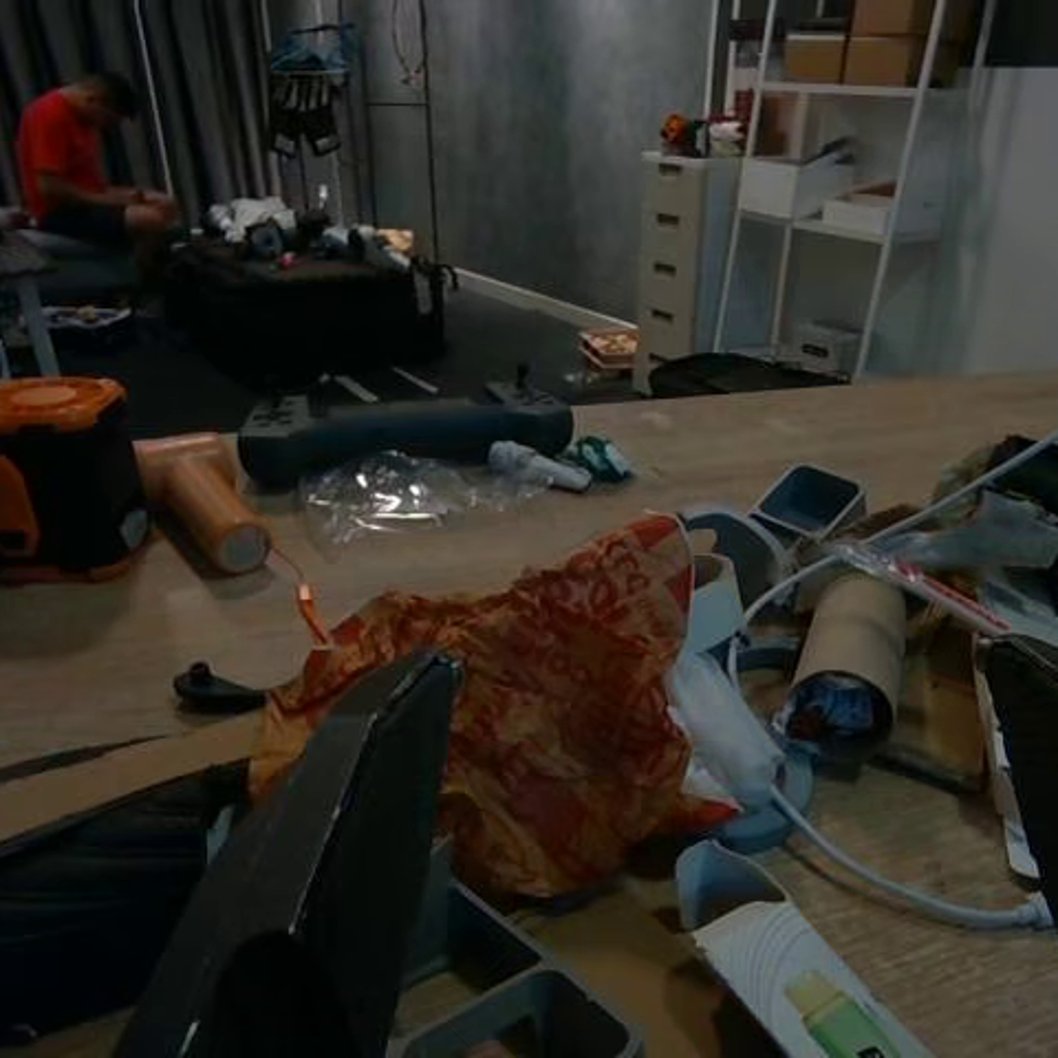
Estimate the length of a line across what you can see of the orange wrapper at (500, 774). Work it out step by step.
Physical span ≈ 10.5 cm
Edge pixels: (447, 597), (538, 897)
Span in the image = sqrt((538 - 447)^2 + (897 - 597)^2) = 313 px
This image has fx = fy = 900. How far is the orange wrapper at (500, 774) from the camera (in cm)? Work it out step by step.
Depth = focal length * physical span / span in the image = 900 * 10.5 / 313 = 30.2 cm
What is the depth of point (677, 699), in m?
0.330
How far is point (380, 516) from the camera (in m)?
0.505
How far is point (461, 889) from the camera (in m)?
0.249
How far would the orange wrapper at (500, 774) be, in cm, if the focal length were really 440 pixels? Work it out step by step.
Depth = focal length * physical span / span in the image = 440 * 10.5 / 313 = 14.8 cm
